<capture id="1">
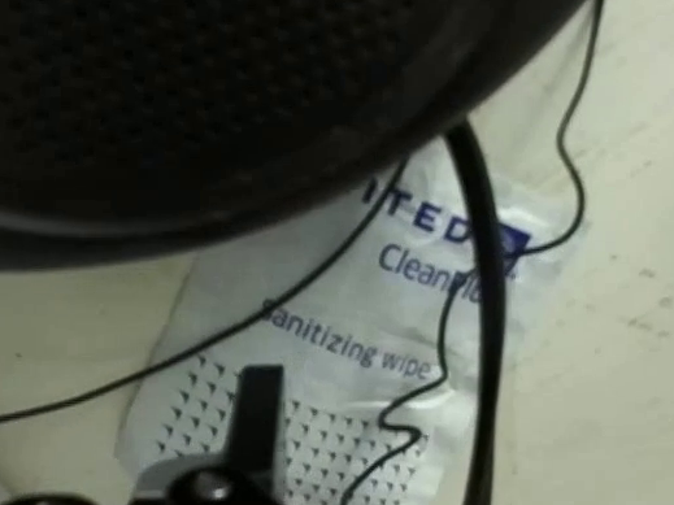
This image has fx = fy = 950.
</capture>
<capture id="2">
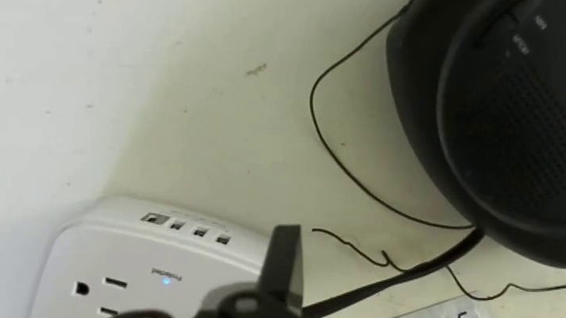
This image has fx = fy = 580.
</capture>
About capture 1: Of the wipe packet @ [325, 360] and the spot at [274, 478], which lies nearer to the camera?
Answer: the spot at [274, 478]
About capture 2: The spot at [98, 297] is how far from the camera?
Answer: 23.9 cm
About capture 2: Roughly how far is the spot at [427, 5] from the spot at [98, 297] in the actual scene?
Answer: 17.0 cm
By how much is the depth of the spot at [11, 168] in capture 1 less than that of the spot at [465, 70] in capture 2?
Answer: 9.3 cm
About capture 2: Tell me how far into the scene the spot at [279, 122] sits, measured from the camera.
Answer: 26.1 cm
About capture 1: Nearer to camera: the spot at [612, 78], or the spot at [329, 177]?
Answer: the spot at [329, 177]
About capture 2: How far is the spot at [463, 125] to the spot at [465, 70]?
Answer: 2.0 cm
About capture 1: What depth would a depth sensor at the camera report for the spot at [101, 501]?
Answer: 18.3 cm
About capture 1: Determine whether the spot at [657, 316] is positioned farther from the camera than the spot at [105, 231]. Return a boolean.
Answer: true
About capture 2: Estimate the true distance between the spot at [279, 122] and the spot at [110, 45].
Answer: 8.0 cm
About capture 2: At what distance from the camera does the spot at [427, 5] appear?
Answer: 21.1 cm
